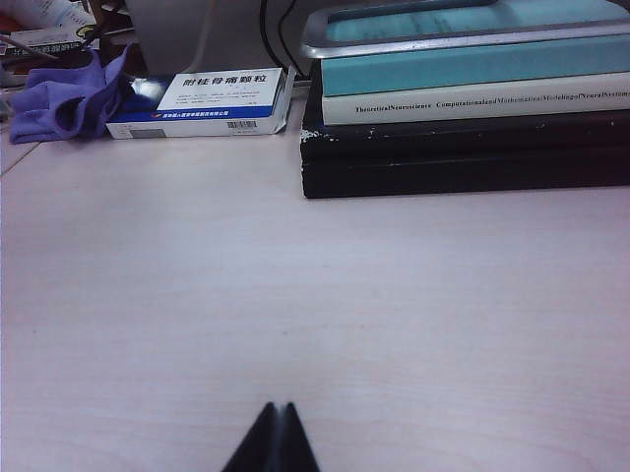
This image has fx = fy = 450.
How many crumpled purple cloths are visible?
Just one
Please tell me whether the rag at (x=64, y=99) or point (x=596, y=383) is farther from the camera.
rag at (x=64, y=99)
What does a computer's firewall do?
It monitors network traffic and blocks connections that are not allowed.
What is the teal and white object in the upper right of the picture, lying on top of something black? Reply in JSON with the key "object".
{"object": "book"}
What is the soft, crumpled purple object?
It is a piece of cloth.
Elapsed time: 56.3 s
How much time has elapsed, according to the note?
The elapsed time is 56.3 s.
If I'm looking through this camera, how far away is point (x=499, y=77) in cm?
33.9
